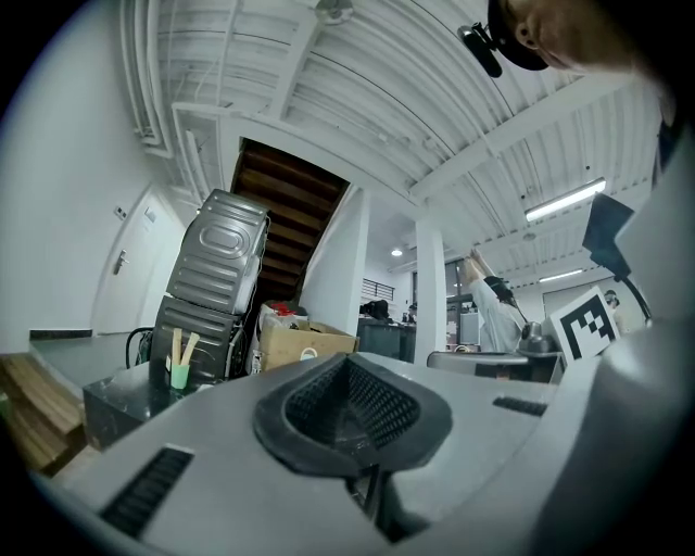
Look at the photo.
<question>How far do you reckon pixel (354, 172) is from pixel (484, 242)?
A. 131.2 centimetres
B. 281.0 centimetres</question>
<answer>B. 281.0 centimetres</answer>
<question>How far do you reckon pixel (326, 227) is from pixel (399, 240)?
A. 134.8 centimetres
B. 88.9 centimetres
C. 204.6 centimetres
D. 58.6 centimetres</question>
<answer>C. 204.6 centimetres</answer>
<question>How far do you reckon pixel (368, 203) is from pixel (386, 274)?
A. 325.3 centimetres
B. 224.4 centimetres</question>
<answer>A. 325.3 centimetres</answer>
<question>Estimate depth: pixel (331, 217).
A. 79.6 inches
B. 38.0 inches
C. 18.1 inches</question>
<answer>A. 79.6 inches</answer>
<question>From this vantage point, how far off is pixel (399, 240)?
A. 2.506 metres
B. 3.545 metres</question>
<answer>B. 3.545 metres</answer>
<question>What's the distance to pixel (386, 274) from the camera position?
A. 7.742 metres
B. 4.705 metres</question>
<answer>B. 4.705 metres</answer>
